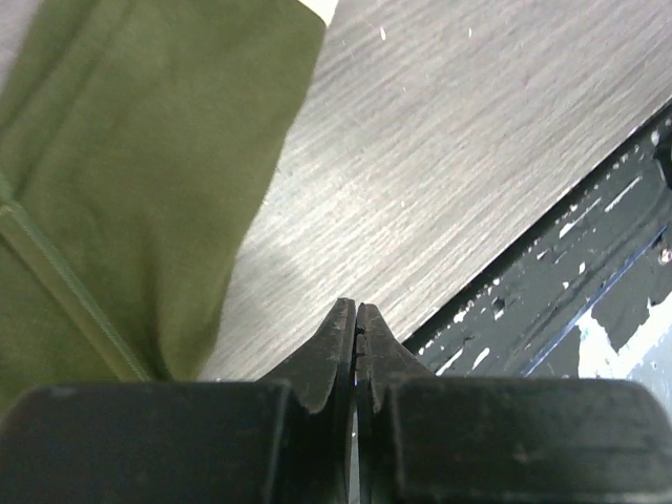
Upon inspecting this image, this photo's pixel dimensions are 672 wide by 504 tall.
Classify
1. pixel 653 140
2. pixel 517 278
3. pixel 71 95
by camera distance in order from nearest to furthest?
1. pixel 71 95
2. pixel 517 278
3. pixel 653 140

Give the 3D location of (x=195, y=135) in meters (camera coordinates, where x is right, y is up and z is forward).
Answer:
(-0.055, 0.045, 0.181)

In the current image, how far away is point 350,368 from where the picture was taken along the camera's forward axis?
0.088 meters

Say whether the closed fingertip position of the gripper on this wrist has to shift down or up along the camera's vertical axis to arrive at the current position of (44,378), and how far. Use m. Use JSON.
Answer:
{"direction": "down", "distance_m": 0.027}

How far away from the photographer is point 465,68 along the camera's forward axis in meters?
0.224

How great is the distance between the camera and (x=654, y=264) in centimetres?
29.2

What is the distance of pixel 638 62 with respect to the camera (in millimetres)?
270

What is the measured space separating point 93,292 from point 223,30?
0.364 ft

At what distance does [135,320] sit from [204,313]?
0.025 meters

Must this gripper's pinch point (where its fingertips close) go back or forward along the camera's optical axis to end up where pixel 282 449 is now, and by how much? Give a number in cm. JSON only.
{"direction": "back", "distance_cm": 11.1}

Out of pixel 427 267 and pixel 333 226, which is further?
pixel 427 267

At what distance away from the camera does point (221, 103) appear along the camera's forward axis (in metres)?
0.183

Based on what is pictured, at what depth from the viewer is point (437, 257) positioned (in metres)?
0.230

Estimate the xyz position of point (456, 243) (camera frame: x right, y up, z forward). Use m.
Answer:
(0.063, 0.005, 0.234)

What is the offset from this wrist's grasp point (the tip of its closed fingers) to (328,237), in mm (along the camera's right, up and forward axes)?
(-9, 25, 58)

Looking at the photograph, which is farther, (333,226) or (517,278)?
(517,278)

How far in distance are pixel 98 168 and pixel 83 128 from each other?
0.015m

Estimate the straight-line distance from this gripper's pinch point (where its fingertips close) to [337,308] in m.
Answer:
0.020

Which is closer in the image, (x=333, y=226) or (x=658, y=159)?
(x=333, y=226)

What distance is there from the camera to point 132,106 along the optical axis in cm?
17.2

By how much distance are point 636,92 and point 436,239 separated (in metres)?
0.172

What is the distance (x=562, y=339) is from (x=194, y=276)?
215 millimetres

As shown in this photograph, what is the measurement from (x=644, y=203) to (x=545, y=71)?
4.64 inches

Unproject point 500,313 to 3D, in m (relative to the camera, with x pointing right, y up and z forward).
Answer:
(0.093, -0.035, 0.250)

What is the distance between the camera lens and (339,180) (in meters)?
0.206

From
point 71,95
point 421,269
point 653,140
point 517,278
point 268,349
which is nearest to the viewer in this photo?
point 71,95

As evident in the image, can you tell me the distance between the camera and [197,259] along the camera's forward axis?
18.0 cm
